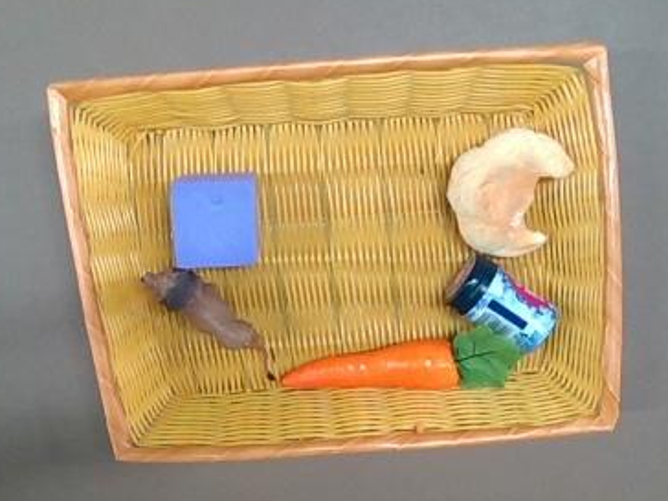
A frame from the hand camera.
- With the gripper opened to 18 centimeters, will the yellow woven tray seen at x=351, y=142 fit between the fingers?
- Nope
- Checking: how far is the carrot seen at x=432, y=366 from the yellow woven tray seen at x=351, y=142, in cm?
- The 3D distance between the carrot seen at x=432, y=366 and the yellow woven tray seen at x=351, y=142 comes to 18.5 centimeters.
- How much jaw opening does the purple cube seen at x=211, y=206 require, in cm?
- The physical width of the purple cube seen at x=211, y=206 comes out to 6.2 centimeters.
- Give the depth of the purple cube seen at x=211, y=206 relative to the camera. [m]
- The depth of the purple cube seen at x=211, y=206 is 0.508 meters.
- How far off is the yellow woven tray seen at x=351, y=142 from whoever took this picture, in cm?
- The yellow woven tray seen at x=351, y=142 lies at roughly 55.0 centimeters from the camera.
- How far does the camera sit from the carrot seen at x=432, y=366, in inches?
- The carrot seen at x=432, y=366 lies at roughly 21.8 inches from the camera.
